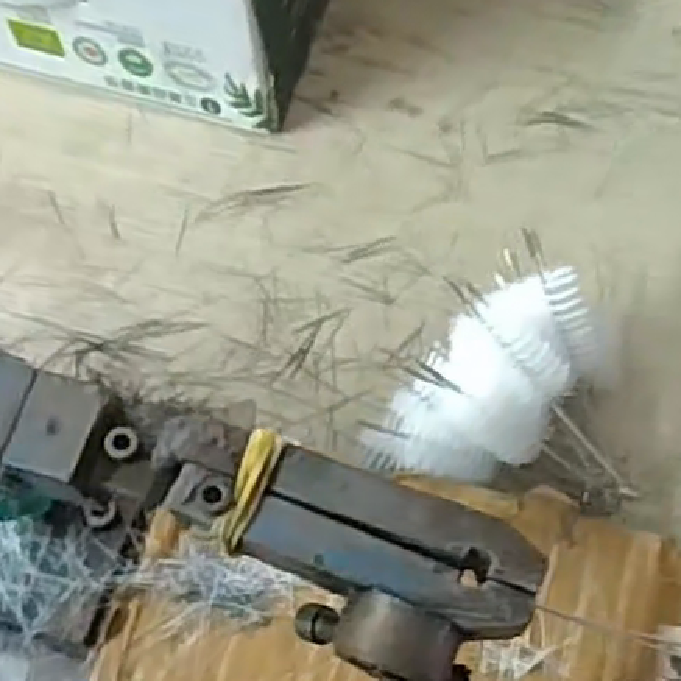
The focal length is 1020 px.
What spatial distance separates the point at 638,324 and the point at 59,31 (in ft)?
0.99

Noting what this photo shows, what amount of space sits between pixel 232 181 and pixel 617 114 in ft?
0.64

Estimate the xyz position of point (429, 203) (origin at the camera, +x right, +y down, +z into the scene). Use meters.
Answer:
(0.044, -0.065, 0.519)

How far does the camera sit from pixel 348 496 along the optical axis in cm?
28.9

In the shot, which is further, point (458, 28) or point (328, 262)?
point (458, 28)

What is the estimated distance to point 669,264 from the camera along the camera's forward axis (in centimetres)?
48.8

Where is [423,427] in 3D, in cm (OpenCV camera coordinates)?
(3.2, 3.5, 39.9)

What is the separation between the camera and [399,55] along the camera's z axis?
55.5cm

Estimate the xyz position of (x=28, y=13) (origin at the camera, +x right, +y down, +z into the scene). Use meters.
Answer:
(-0.143, -0.147, 0.521)

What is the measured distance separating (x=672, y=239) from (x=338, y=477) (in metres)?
0.27

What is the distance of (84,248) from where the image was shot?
20.20 inches

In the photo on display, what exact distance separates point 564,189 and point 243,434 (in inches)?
10.89

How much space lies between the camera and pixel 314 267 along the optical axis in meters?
0.50

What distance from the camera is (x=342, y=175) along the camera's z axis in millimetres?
528

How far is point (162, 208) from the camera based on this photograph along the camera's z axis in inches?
20.51

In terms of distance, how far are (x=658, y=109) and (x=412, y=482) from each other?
0.823ft

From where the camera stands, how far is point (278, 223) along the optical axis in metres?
0.51

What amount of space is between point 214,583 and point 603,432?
183mm

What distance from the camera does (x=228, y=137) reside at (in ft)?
1.77

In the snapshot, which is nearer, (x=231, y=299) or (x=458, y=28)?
(x=231, y=299)
